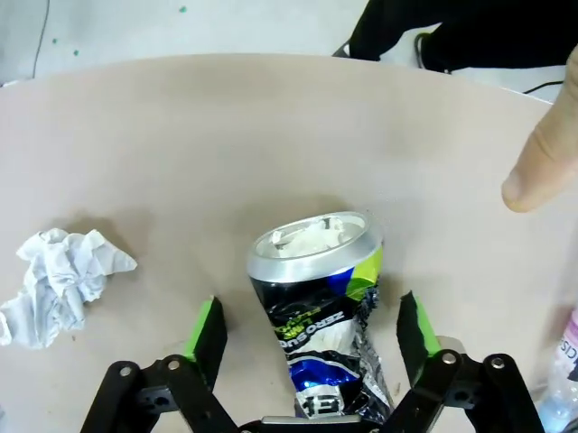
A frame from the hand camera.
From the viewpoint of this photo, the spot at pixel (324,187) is 14 centimeters away.
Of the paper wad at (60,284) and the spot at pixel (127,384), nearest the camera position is the spot at pixel (127,384).
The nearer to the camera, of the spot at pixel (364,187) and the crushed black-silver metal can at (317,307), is the crushed black-silver metal can at (317,307).
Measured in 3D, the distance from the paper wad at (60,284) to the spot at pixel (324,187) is 12 centimeters.
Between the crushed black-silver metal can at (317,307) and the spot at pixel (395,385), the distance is 10 centimeters.
